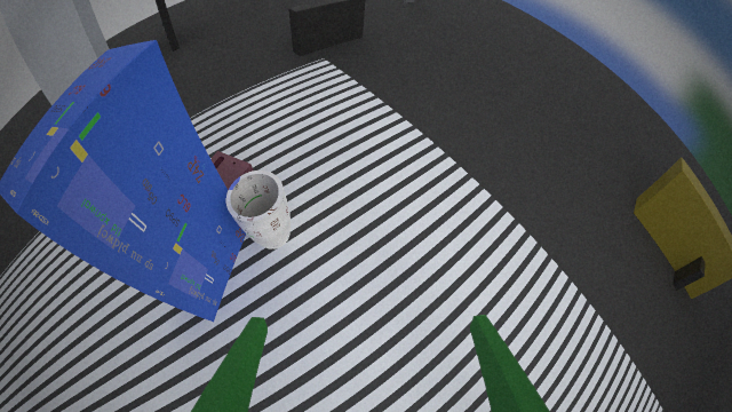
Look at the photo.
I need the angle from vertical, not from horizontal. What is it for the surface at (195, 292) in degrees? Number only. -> 0
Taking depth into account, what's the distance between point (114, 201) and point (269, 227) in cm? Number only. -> 15.2
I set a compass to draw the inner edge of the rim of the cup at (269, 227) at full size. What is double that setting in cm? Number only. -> 5.0
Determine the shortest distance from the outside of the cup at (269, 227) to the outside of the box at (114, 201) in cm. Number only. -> 0.4
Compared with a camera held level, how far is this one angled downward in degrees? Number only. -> 59
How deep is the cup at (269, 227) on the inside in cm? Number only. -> 8.0
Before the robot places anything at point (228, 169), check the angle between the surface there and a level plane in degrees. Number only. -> 1
